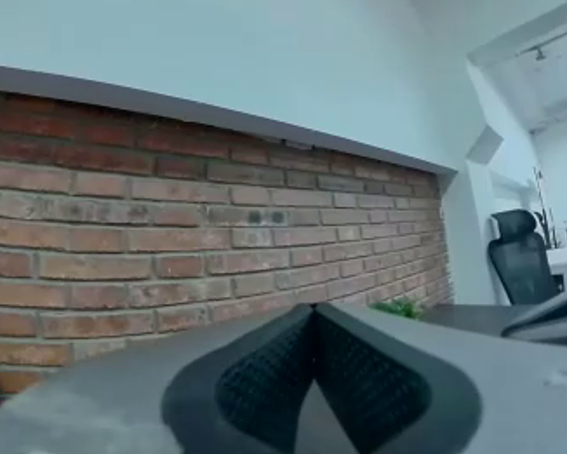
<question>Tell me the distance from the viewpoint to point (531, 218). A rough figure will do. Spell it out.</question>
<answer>One thousand one hundred seven millimetres.</answer>
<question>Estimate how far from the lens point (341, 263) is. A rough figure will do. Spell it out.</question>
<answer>Eight hundred thirty-four millimetres.</answer>
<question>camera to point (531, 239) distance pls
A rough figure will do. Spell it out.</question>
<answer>One thousand eighty-eight millimetres.</answer>
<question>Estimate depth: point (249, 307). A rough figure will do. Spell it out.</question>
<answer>Six hundred fifty-nine millimetres.</answer>
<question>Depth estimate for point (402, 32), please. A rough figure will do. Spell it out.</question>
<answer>One thousand eighty-two millimetres.</answer>
